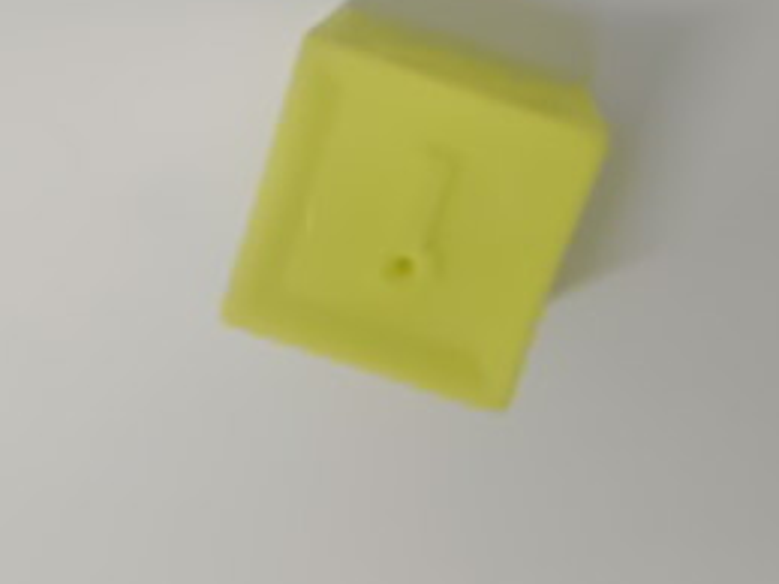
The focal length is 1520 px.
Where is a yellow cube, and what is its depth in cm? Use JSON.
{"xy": [431, 170], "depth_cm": 25.8}
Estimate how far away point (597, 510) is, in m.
0.33
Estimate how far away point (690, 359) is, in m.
0.32
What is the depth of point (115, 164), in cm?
31.0
